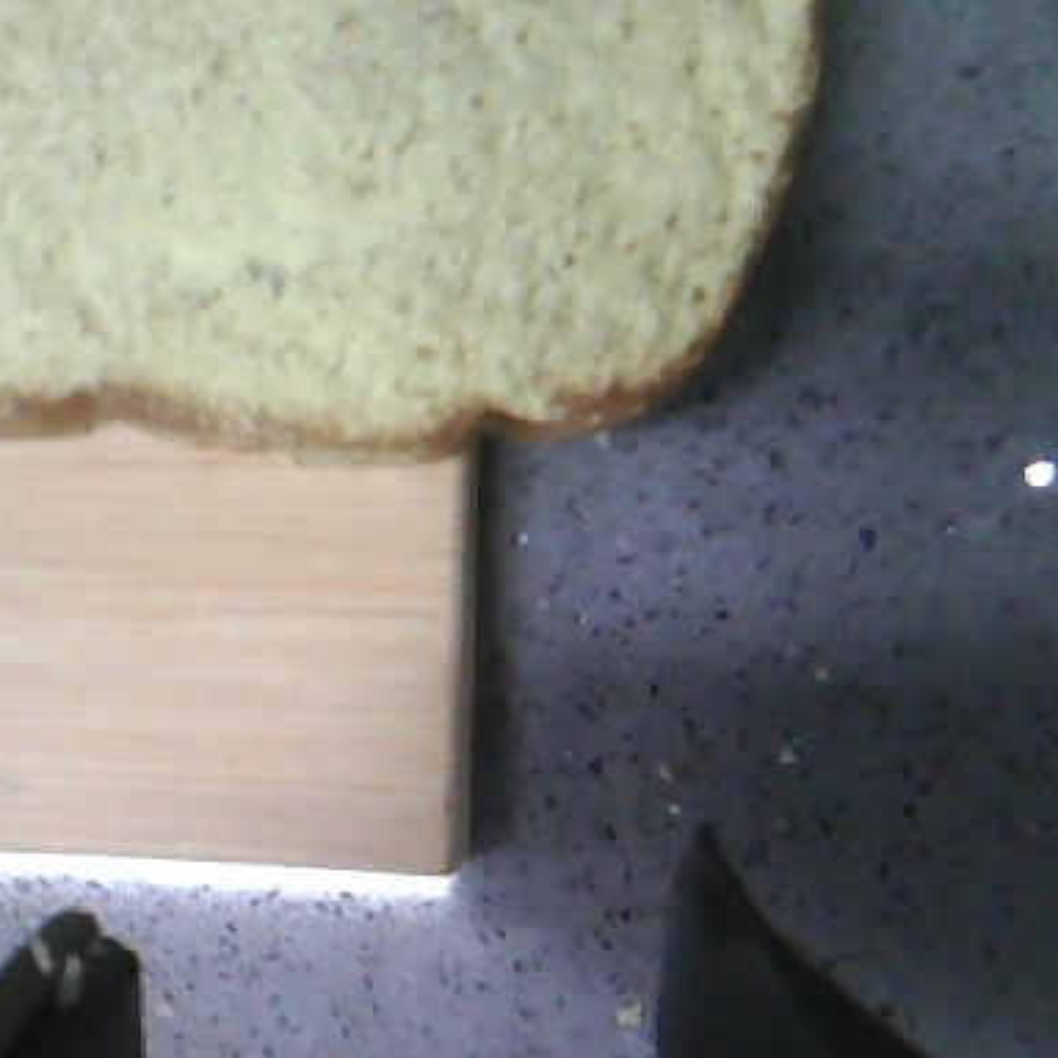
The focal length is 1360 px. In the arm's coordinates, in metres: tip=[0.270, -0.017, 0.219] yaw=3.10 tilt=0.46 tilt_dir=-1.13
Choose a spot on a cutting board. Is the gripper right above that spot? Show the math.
Cutting board: pixel (117, 642)
Going straight down, the gripper lands at: (548, 852)
Error right in the image: about -0.067 m
Error up in the image: about 0.036 m
Image right, in the arm's axes = (cos(yaw), sin(yaw)) = (cos(3.10), sin(3.10)) = (-0.999, 0.042)
Image up, in the arm's axes = (-sin(yaw), cos(yaw)) = (-0.042, -0.999)
Move = error right * image right + error up * image up = -0.067 * (-0.999, 0.042) + 0.036 * (-0.042, -0.999) = (0.065, -0.039) m
Target = tip + move = (0.270, -0.017) + (0.065, -0.039) = (0.335, -0.056) m
Length of the move = sqrt(0.065^2 + (-0.039)^2) = 0.076 m
Lined up (within 0.02 m)? 0.076 >= 0.02, so no
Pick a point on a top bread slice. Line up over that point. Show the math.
Top bread slice: pixel (352, 227)
Going straight down, the gripper lands at: (548, 852)
Error right in the image: about -0.021 m
Error up in the image: about 0.094 m
Image right, in the arm's axes = (cos(yaw), sin(yaw)) = (cos(3.10), sin(3.10)) = (-0.999, 0.042)
Image up, in the arm's axes = (-sin(yaw), cos(yaw)) = (-0.042, -0.999)
Move = error right * image right + error up * image up = -0.021 * (-0.999, 0.042) + 0.094 * (-0.042, -0.999) = (0.017, -0.095) m
Target = tip + move = (0.270, -0.017) + (0.017, -0.095) = (0.287, -0.112) m
Length of the move = sqrt(0.017^2 + (-0.095)^2) = 0.097 m
Lined up to begin with (within 0.02 m)? 0.097 >= 0.02, so no
